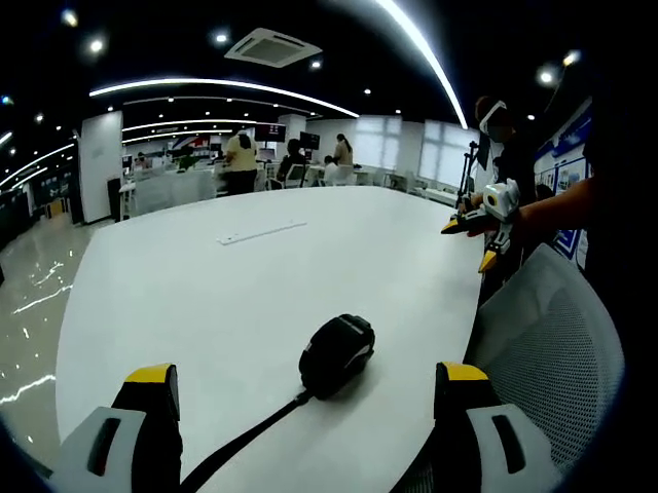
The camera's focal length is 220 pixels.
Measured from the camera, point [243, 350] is 257 millimeters away.
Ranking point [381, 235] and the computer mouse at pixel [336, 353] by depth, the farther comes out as point [381, 235].
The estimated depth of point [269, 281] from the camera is 406 millimeters.
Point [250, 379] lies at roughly 220 millimeters from the camera.
